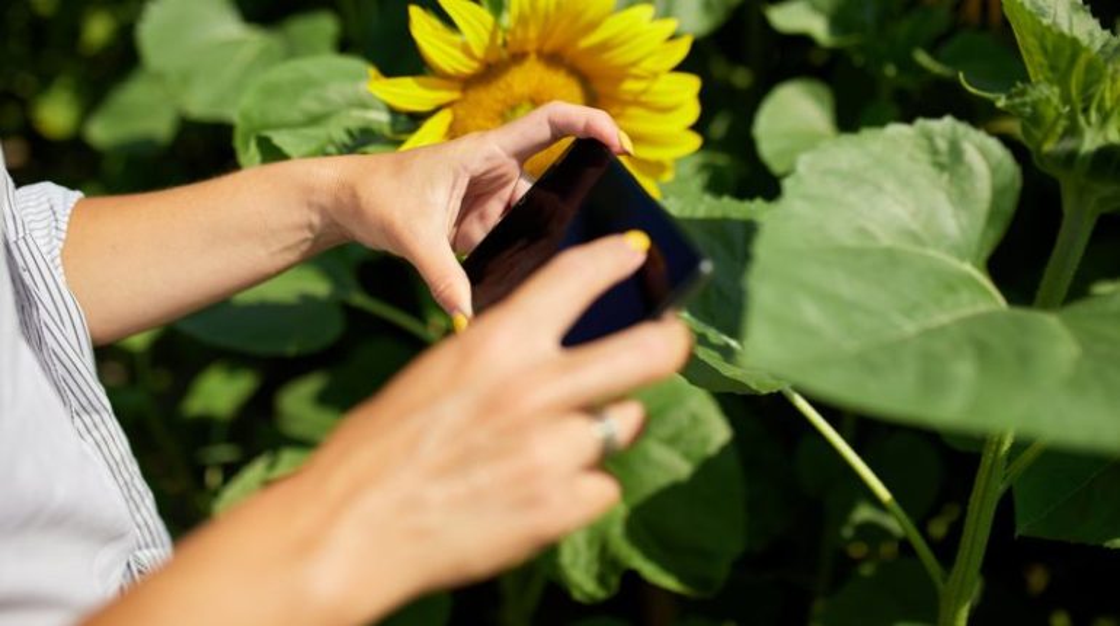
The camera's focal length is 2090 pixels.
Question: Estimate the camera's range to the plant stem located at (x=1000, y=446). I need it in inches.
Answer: 42.4 in

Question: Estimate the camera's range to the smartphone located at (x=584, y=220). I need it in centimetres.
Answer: 101.6 cm

